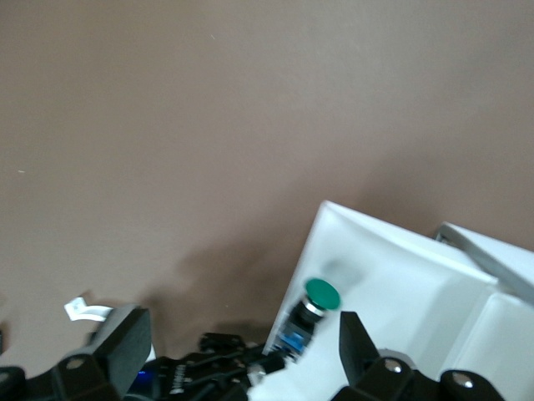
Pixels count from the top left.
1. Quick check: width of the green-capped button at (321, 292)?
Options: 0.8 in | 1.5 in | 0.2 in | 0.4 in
1.5 in
